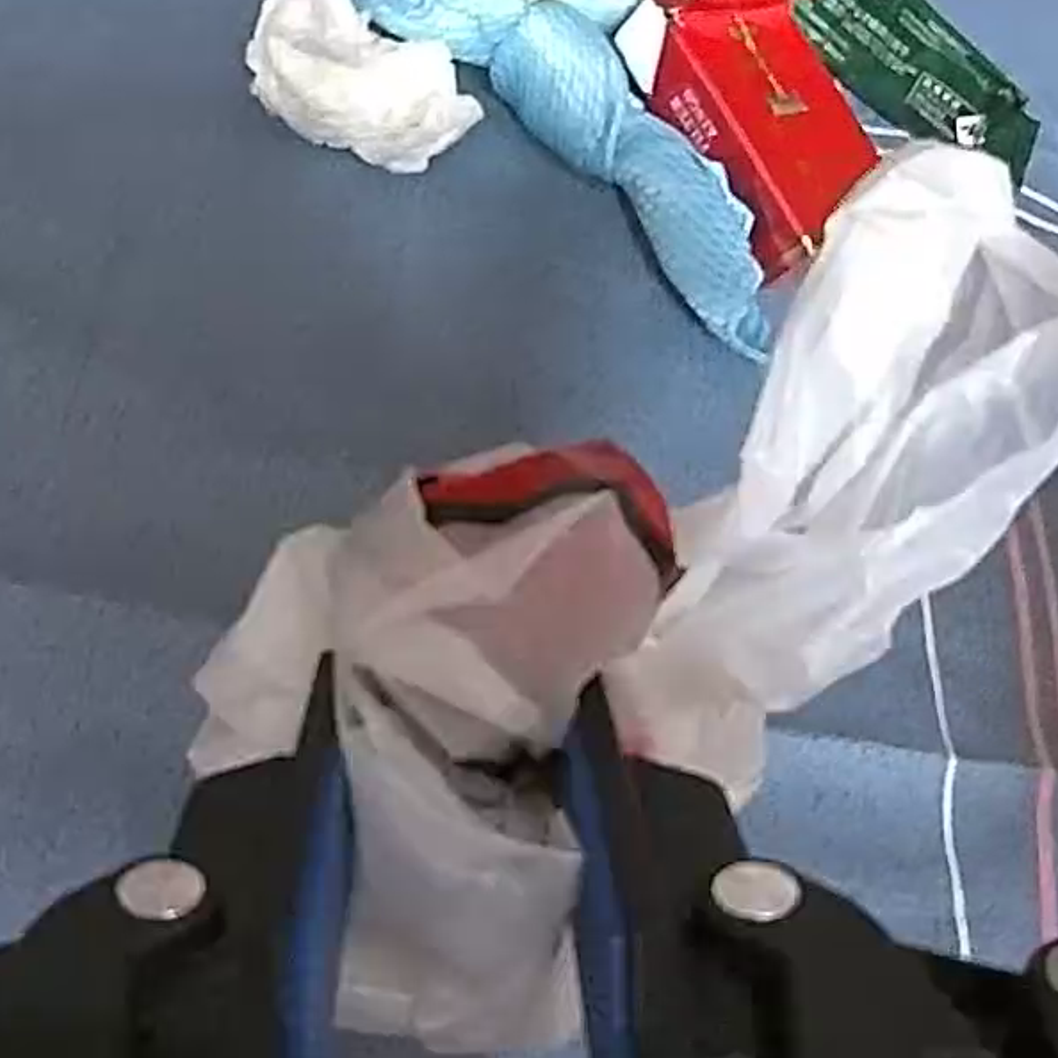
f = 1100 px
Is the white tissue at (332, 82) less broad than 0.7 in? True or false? false
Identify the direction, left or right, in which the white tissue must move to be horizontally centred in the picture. right
